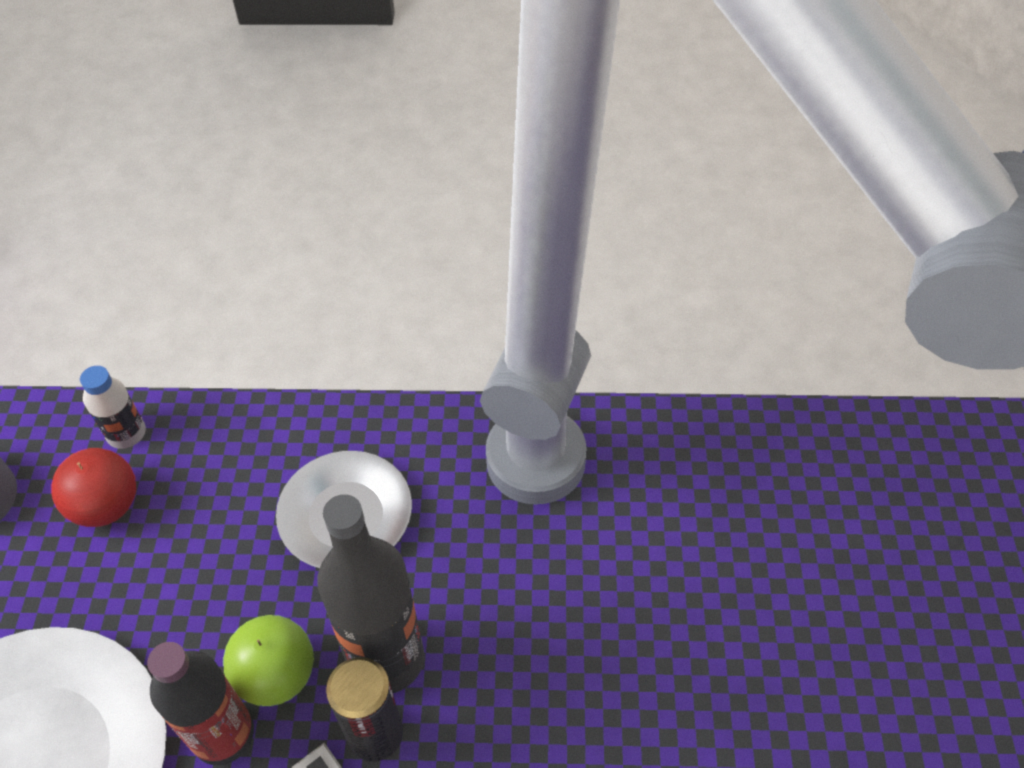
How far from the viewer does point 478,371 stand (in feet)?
7.54

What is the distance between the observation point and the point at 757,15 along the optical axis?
56.5 centimetres

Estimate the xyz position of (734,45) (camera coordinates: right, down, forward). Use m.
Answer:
(0.613, -0.933, 2.929)

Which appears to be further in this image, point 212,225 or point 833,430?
point 212,225

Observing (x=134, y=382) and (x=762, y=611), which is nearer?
(x=762, y=611)

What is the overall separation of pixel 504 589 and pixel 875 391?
1404 millimetres

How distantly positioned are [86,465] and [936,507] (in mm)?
902

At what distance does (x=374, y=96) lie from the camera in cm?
282.8

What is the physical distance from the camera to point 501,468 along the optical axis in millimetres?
1142

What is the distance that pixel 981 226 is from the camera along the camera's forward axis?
566 mm

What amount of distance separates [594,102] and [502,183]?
6.302 feet

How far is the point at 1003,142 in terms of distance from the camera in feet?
8.82

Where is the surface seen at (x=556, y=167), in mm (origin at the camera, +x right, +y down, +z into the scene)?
(32, -158, 776)

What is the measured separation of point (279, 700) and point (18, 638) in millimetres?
283

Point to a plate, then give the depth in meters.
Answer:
(334, 479), 1.170 meters

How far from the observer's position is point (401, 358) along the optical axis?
91.36 inches

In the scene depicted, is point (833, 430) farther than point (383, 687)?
Yes

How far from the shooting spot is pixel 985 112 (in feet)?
9.04
